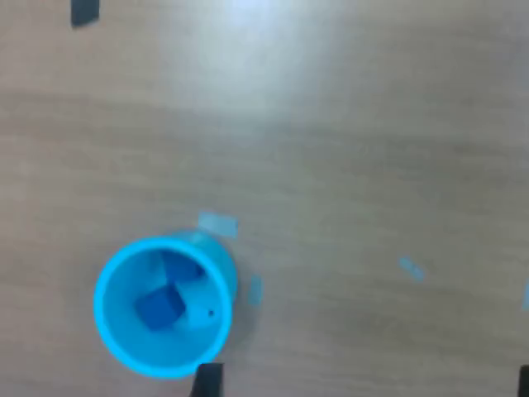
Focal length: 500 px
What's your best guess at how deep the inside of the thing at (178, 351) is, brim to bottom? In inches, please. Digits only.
3
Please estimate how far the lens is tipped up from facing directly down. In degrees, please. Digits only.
11
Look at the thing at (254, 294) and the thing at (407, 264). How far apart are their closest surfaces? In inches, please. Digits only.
4
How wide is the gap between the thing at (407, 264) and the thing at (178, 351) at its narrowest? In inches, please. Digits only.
5
